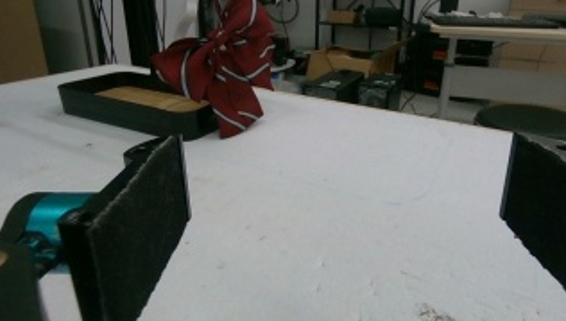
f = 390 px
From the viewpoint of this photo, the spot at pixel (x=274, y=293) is 7.9 inches away.
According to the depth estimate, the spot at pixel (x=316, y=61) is 107.3 inches from the camera.
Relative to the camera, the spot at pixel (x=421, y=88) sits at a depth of 108.3 inches.
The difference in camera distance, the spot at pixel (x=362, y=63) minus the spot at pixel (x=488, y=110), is 51.1 inches.
